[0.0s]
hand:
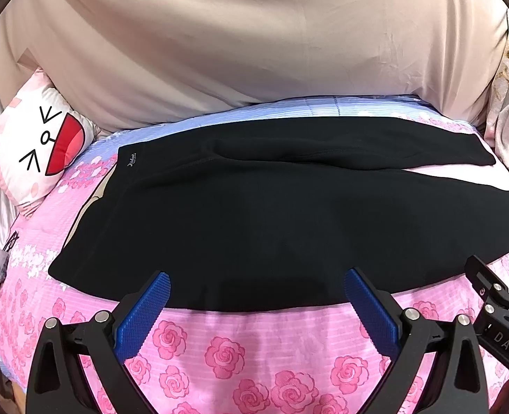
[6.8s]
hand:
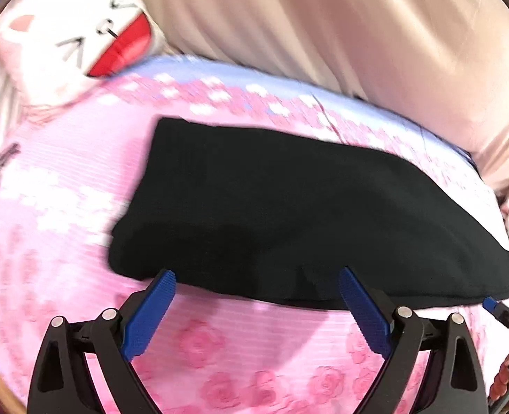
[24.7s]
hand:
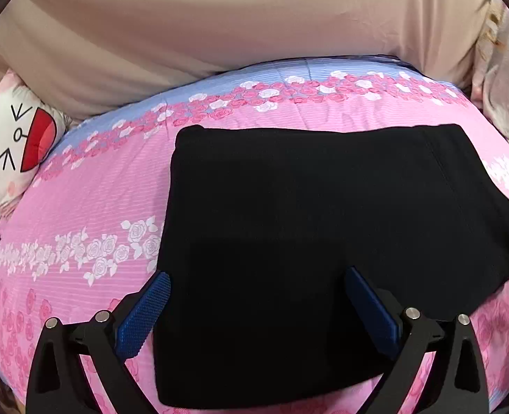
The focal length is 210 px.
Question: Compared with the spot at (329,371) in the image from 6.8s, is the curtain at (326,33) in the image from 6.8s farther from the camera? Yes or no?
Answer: yes

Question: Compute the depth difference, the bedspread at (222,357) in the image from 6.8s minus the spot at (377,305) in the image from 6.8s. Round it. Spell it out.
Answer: six centimetres

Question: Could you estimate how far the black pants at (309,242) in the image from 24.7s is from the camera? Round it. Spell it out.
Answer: thirteen centimetres

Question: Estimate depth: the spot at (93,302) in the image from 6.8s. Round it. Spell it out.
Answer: thirteen centimetres

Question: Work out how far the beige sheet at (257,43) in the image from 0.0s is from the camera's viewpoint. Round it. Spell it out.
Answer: thirty centimetres

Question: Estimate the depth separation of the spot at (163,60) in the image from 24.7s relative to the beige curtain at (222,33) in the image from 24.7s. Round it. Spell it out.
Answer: five centimetres

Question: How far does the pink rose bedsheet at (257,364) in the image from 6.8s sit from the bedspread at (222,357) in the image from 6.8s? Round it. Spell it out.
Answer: three centimetres

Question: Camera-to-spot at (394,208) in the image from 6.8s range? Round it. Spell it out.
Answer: twenty-four centimetres

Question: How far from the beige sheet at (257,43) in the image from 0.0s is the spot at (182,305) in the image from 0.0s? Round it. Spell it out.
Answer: forty-one centimetres

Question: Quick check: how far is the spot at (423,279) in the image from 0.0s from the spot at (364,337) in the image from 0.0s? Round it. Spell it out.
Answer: nine centimetres

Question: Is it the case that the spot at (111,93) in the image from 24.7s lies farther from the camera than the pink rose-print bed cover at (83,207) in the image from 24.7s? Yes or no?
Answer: yes

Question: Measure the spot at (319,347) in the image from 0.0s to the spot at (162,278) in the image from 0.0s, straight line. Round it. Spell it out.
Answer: thirteen centimetres

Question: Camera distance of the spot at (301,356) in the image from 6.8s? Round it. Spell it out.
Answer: fourteen centimetres

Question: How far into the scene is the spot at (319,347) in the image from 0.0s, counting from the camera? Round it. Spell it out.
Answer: fourteen centimetres

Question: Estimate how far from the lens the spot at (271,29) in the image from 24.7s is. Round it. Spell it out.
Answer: thirty centimetres

